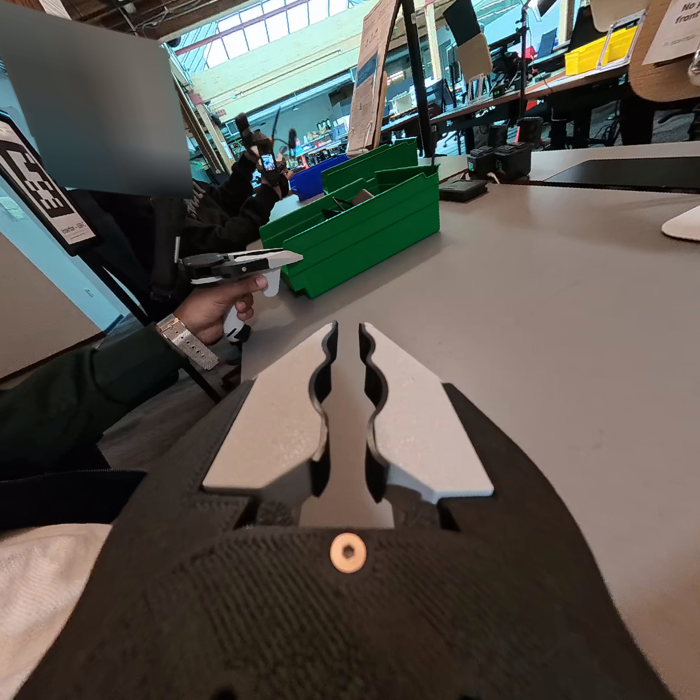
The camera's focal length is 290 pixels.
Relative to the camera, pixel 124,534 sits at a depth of 56 millimeters.
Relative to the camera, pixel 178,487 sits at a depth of 64 millimeters.
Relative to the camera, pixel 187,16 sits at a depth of 4339 millimeters.
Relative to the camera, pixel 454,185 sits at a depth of 638 millimeters.
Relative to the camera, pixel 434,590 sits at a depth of 46 millimeters.
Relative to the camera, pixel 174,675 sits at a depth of 38 millimeters.
